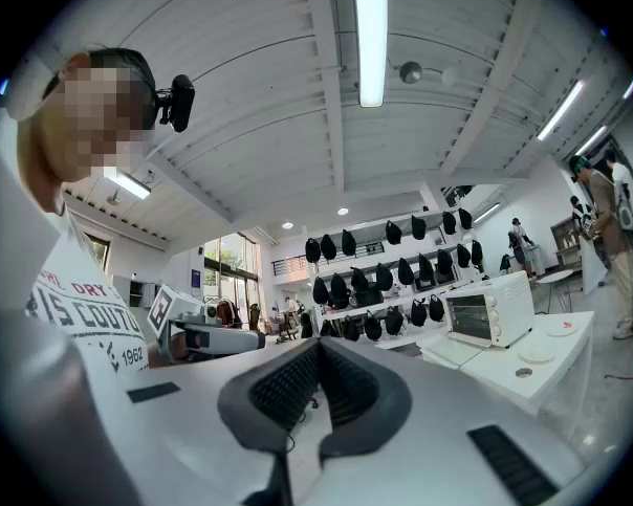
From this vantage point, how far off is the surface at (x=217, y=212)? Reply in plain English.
The scene depth at the surface at (x=217, y=212) is 2.19 m.
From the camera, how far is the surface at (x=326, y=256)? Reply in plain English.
From the lens, the surface at (x=326, y=256) is about 1.57 m away.
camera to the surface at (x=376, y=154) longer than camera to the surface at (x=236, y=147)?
Yep.
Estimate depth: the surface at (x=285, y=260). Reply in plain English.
From the viewpoint of this photo, the surface at (x=285, y=260) is 6.50 m away.
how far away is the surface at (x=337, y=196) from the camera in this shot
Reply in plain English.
Measured from the camera, the surface at (x=337, y=196) is 2.41 m away.
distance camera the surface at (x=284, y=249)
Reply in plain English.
The range from the camera to the surface at (x=284, y=249) is 6.60 m.
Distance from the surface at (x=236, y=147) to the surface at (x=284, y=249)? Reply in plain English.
The distance of the surface at (x=284, y=249) from the surface at (x=236, y=147) is about 5.24 m.
